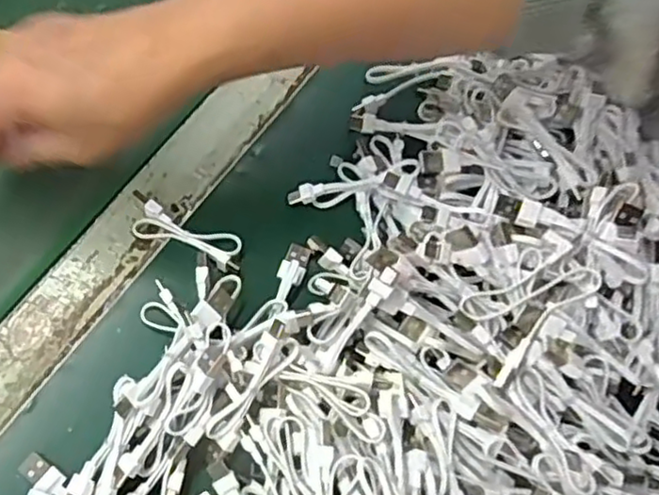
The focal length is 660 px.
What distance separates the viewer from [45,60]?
283 mm

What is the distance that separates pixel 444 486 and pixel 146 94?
0.228 m

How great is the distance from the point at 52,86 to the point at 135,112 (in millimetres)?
39

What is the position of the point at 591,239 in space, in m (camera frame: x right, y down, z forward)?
(0.126, -0.003, 0.368)

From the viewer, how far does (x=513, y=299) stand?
369 millimetres

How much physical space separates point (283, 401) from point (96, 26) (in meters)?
0.201

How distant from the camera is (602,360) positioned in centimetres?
37.5

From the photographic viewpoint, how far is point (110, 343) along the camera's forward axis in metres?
0.344

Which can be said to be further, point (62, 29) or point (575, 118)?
point (575, 118)

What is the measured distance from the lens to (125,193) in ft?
1.254

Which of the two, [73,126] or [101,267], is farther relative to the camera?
[101,267]

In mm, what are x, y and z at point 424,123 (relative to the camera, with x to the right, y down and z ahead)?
(52, -74, 424)

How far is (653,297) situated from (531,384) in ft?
0.238

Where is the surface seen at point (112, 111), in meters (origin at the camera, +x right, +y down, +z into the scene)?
(-0.099, -0.062, 0.291)

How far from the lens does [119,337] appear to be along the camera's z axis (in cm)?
34.7

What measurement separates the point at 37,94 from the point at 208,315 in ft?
0.440

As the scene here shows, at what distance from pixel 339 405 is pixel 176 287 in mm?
110

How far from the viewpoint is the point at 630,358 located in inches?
15.00

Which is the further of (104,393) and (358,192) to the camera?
(358,192)

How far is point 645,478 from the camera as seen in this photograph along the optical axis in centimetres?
37.1

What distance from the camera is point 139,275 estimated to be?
0.364 metres

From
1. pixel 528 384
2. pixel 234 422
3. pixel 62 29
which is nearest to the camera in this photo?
pixel 62 29

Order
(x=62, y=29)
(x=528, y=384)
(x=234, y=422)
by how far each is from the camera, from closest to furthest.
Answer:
(x=62, y=29) < (x=234, y=422) < (x=528, y=384)
